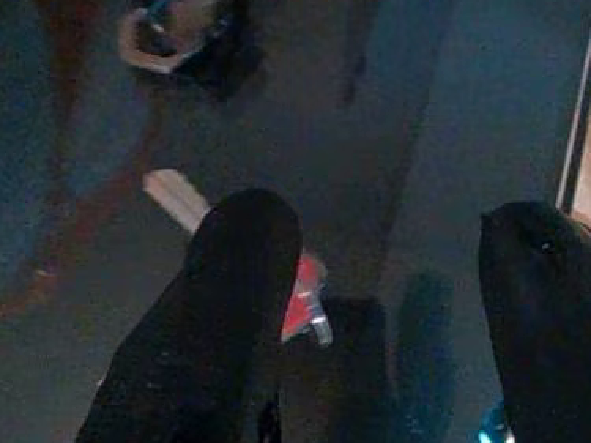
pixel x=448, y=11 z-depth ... 0.17 meters
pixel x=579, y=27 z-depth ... 0.17 meters
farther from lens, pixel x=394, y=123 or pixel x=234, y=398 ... pixel x=394, y=123
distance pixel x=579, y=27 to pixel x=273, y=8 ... 0.08 meters
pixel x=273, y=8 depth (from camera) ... 0.17 meters
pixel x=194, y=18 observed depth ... 0.16 meters
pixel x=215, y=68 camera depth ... 0.17 meters
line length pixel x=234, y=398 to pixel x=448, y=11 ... 0.14 meters
